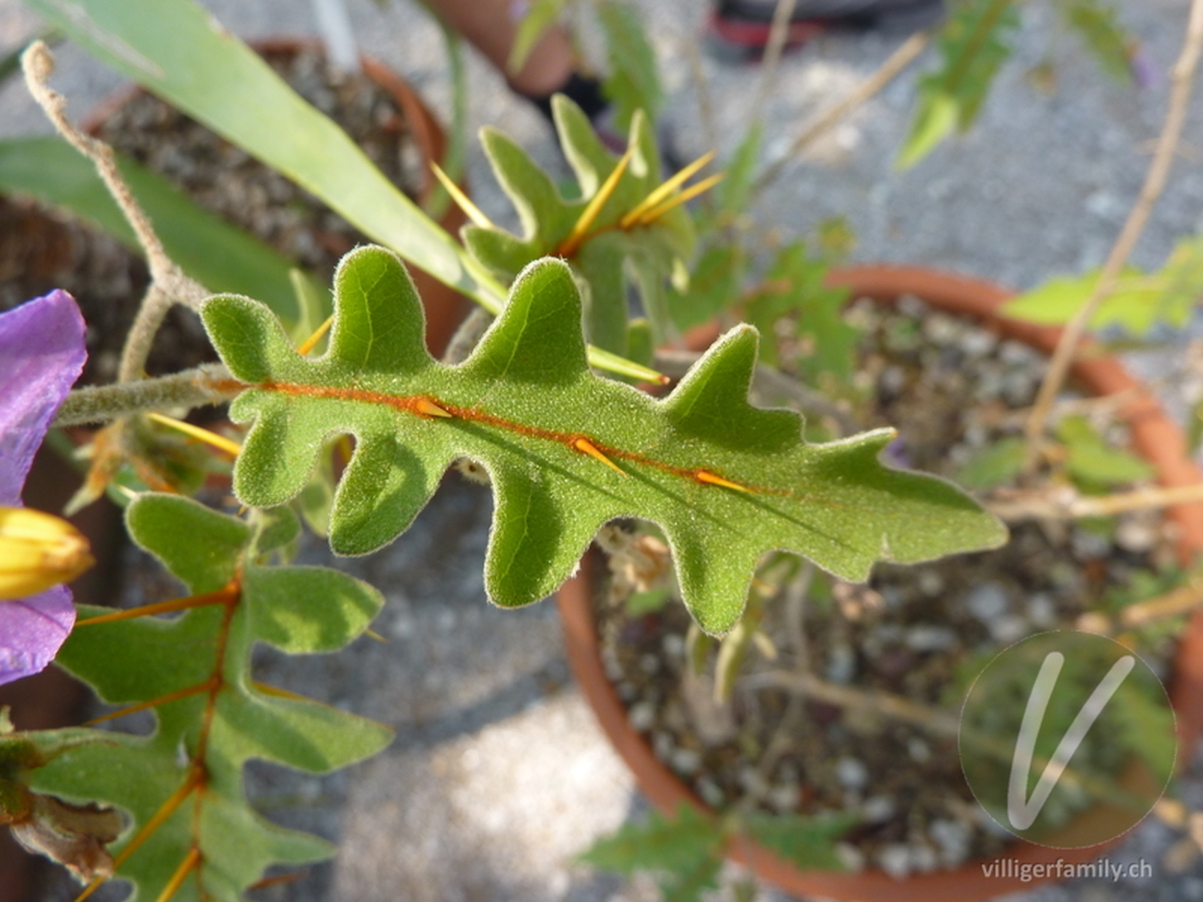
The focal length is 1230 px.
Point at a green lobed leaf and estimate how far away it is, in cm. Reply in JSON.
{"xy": [545, 453], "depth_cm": 14.6}
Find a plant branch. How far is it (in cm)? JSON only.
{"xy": [133, 212], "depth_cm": 16.3}
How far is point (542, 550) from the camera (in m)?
0.145
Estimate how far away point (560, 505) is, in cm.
14.5
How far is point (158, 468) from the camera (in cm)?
17.7
